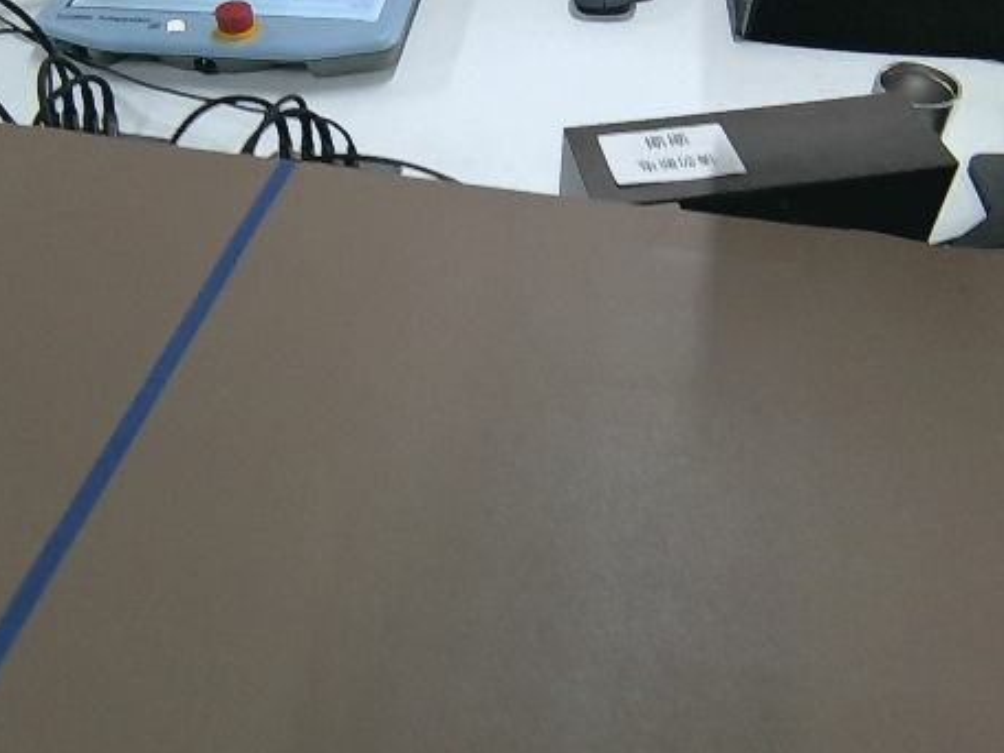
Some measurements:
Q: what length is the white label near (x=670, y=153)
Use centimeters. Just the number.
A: 7.8
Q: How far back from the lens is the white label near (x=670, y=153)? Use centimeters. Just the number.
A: 60.7
